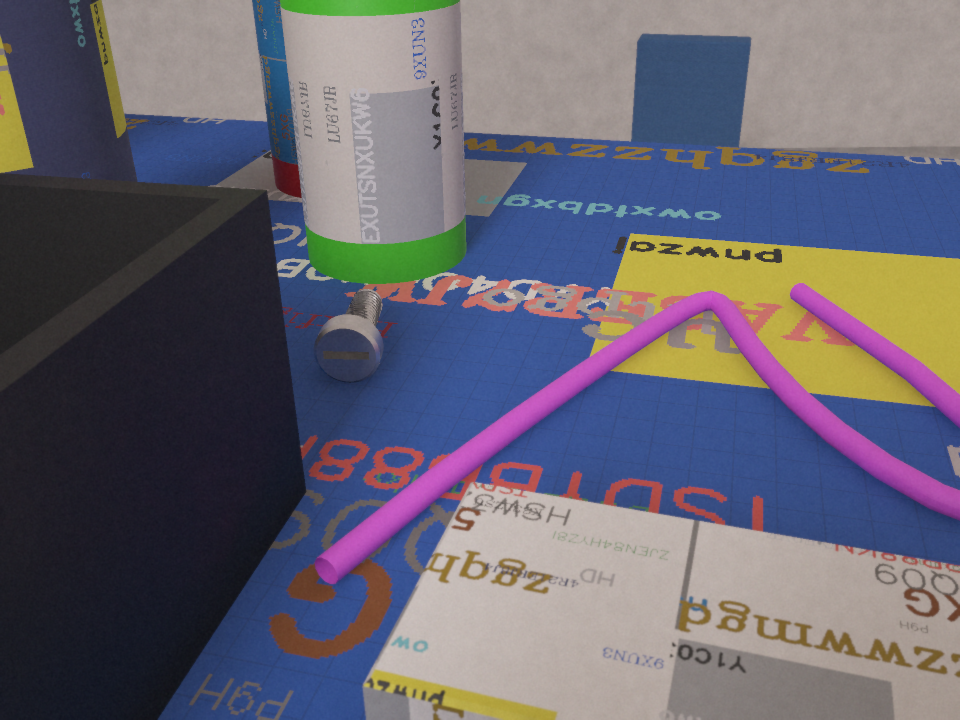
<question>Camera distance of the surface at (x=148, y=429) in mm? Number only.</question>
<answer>156</answer>
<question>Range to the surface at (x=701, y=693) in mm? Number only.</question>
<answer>125</answer>
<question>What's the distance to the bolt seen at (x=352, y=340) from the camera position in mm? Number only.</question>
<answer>263</answer>
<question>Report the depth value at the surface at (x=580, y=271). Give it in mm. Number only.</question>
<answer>338</answer>
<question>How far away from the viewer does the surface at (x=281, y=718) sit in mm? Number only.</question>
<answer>167</answer>
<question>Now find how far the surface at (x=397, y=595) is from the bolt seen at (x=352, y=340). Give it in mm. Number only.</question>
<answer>89</answer>
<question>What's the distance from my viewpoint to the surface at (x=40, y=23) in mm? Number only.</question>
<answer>240</answer>
